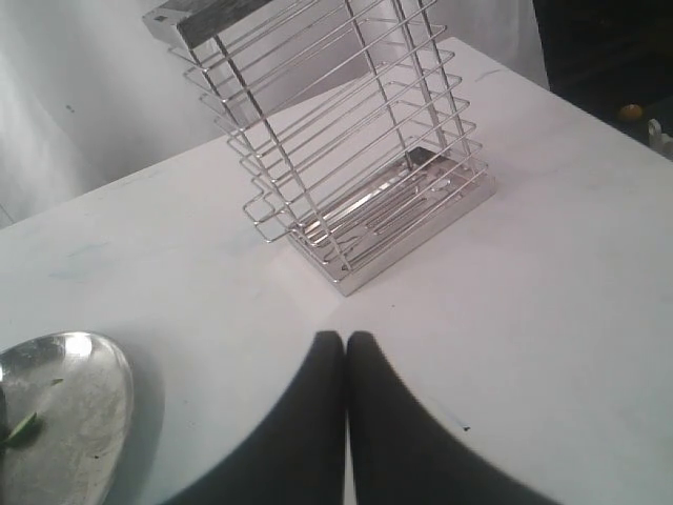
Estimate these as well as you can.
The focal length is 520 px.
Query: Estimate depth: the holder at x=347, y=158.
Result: 0.563 meters
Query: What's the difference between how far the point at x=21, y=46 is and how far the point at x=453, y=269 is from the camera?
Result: 0.313 meters
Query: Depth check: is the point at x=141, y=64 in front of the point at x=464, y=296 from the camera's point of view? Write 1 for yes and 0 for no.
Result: 0
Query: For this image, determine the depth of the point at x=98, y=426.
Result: 0.369 meters
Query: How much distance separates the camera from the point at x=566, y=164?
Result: 0.427 meters
